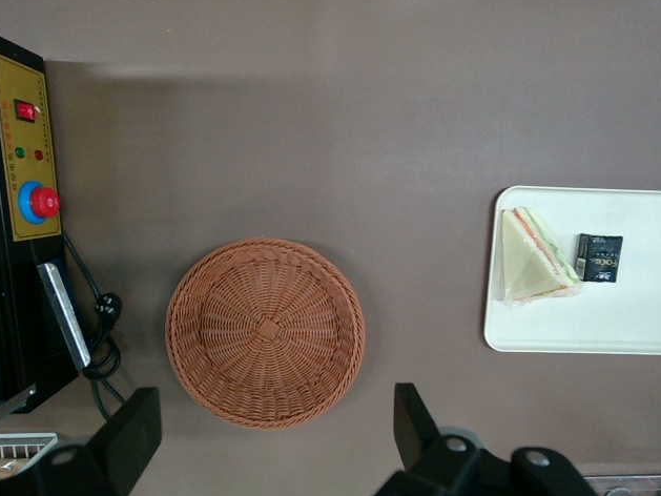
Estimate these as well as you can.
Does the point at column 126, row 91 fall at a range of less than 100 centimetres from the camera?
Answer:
yes
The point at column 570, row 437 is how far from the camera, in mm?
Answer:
689 millimetres
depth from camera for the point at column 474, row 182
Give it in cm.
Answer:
62.8 centimetres
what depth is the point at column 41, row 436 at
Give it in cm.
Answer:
67.0 centimetres
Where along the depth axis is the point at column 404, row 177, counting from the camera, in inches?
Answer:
24.6 inches
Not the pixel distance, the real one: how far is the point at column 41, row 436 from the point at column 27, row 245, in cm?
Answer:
35.4 centimetres
